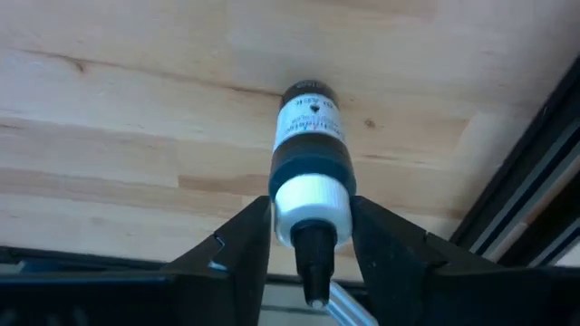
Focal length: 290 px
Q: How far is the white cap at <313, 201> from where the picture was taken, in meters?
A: around 0.092 m
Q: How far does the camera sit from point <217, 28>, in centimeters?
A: around 15.0 cm
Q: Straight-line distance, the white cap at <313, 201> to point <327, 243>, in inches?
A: around 0.5 in
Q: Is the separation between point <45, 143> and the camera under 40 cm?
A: yes
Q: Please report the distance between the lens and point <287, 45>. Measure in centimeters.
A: around 15.3 cm
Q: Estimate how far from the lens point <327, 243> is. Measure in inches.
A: around 3.5 in
